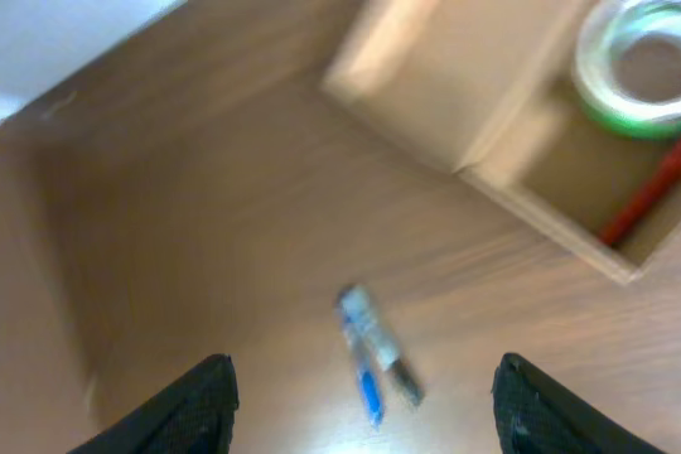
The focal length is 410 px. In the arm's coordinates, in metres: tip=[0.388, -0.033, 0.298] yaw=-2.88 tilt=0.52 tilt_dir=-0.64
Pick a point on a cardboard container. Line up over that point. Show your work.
Cardboard container: pixel (449, 71)
Going straight down, the gripper lands at: (480, 247)
Offset right in the image ≈ -0.031 m
Offset up in the image ≈ 0.166 m
Image right, in the arm's axes = (cos(yaw), sin(yaw)) = (cos(-2.88), sin(-2.88)) = (-0.966, -0.259)
Image up, in the arm's axes = (-sin(yaw), cos(yaw)) = (0.259, -0.966)
Move = offset right × image right + offset up × image up = -0.031 × (-0.966, -0.259) + 0.166 × (0.259, -0.966) = (0.073, -0.152) m
Goal = tip + move = (0.388, -0.033) + (0.073, -0.152) = (0.461, -0.185) m
Distance to move = √(0.073² + (-0.152)²) = 0.169 m
Lined up to begin with (within 0.02 m)? 0.169 ≥ 0.02, so no
